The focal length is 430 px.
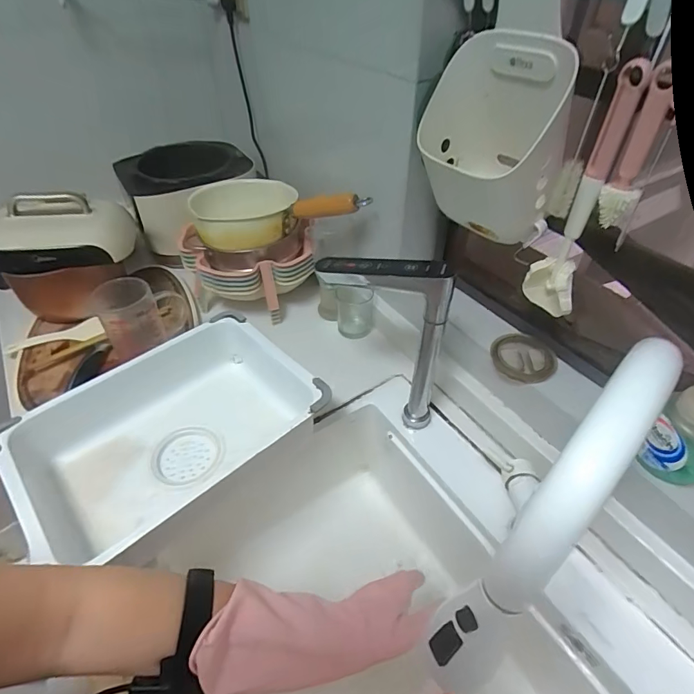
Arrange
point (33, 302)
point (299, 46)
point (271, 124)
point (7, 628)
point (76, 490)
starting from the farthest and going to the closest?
point (271, 124) > point (33, 302) > point (299, 46) > point (76, 490) > point (7, 628)

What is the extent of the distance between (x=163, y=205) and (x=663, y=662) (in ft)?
3.25

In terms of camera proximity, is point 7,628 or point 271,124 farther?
point 271,124

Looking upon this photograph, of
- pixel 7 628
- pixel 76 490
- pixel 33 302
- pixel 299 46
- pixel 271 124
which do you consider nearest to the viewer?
pixel 7 628

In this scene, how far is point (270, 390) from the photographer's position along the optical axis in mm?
693

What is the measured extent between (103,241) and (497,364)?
627 mm

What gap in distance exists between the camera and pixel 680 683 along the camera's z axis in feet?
1.42

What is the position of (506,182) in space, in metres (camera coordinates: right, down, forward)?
(0.158, -0.163, 0.429)

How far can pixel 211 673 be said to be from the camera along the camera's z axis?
1.024ft

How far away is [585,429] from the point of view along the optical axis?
215 millimetres

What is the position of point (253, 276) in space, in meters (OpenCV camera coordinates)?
(-0.167, -0.126, 0.773)

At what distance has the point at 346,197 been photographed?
0.66 m

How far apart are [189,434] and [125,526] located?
5.98 inches

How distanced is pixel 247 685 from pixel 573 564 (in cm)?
38.2

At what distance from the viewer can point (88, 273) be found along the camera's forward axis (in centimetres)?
70.2

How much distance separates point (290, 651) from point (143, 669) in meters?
0.10

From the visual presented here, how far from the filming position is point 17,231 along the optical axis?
0.69 m

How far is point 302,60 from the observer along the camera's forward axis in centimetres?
70.6

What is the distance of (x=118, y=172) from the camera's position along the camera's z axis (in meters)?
0.89

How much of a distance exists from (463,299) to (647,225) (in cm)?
94.3

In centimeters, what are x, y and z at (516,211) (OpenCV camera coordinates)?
(18.4, -14.7, 47.0)

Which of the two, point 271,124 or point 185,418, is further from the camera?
point 271,124

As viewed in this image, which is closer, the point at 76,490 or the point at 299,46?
the point at 76,490
